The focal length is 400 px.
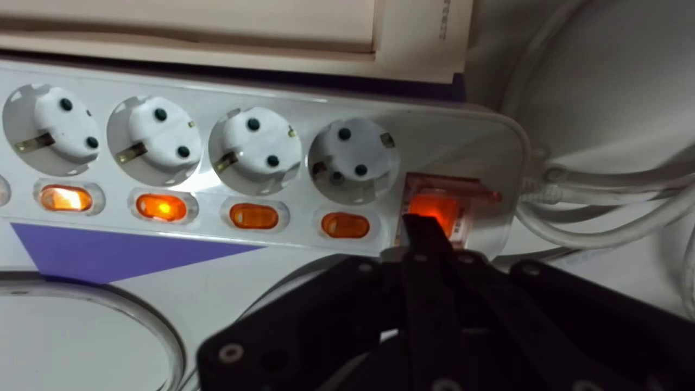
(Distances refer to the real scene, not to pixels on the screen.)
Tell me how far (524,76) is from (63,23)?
8.60 inches

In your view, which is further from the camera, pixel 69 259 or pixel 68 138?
pixel 69 259

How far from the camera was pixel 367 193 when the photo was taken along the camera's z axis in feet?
0.60

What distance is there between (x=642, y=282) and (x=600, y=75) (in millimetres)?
132

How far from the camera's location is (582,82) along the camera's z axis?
201mm

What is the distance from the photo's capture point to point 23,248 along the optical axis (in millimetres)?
229

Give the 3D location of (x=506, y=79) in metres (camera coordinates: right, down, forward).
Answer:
(0.078, -0.059, 0.199)

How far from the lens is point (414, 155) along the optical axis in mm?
171

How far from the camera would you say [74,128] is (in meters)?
0.18

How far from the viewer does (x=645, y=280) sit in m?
0.24

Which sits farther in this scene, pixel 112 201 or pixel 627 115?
pixel 627 115

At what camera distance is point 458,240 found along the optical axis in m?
0.18

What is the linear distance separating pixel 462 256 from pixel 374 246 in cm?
6.5

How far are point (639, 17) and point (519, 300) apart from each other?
0.569 feet

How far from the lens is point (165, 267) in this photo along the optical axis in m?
0.23

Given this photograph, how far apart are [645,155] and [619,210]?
0.107ft

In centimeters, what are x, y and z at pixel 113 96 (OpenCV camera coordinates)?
(-9.5, -4.1, 16.0)

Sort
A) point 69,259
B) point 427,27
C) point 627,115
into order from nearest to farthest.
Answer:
point 427,27 → point 627,115 → point 69,259

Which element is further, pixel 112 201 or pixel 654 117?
pixel 654 117

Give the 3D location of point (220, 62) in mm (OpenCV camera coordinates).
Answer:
(-54, -56, 166)

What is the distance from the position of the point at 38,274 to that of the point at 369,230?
0.20 metres

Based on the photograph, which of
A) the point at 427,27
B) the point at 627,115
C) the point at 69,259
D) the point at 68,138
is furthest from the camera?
the point at 69,259

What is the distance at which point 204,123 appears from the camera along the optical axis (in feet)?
0.54
